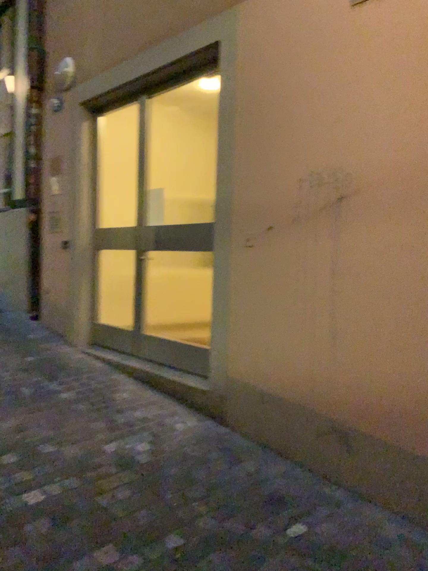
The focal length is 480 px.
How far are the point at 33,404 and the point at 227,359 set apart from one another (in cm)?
128

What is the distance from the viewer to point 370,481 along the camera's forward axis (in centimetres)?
229

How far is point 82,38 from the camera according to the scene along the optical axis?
4.26m

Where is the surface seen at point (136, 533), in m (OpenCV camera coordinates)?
(-0.31, 1.01, 1.89)

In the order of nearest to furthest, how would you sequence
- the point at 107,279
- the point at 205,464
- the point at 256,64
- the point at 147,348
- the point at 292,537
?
the point at 292,537, the point at 205,464, the point at 256,64, the point at 147,348, the point at 107,279

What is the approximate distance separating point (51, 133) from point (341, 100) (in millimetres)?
2940

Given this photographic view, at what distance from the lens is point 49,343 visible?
4.34 meters

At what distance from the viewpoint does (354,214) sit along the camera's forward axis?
233cm

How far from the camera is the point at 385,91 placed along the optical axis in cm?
220

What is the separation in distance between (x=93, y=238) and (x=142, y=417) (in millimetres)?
2076

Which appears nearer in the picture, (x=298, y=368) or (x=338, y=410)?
(x=338, y=410)

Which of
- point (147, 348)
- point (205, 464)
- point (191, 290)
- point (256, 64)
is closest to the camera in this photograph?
point (205, 464)

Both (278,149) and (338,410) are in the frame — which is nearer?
(338,410)

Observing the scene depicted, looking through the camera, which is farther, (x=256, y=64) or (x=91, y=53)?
(x=91, y=53)

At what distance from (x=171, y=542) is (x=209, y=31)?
302 cm

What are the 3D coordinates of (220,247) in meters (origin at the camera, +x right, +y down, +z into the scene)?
(0.05, -0.19, 2.90)

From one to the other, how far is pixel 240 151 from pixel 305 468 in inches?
71.6

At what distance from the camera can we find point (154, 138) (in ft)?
12.8

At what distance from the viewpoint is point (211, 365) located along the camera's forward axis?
290cm

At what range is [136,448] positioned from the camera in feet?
8.43

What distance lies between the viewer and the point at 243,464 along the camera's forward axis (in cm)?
250

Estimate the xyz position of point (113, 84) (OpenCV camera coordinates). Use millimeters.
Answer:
(-847, -1656, 4051)

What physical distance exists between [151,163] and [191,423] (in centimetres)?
212
